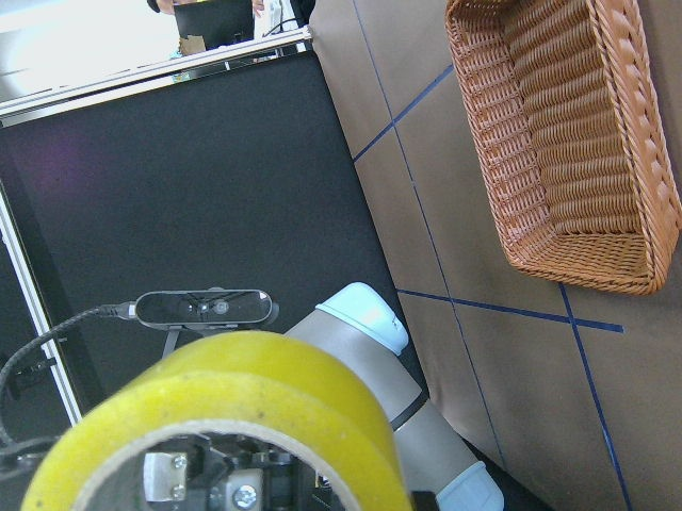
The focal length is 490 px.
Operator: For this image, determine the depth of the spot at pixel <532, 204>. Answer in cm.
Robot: Approx. 61.9 centimeters
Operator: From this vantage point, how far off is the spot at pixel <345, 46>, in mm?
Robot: Approx. 1168 millimeters
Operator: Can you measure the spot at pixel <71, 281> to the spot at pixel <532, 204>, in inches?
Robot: Approx. 46.1 inches
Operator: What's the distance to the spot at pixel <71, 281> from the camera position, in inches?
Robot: Approx. 50.9 inches
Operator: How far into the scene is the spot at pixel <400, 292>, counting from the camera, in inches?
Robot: Approx. 55.3 inches
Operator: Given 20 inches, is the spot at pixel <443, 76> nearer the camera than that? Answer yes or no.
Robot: No
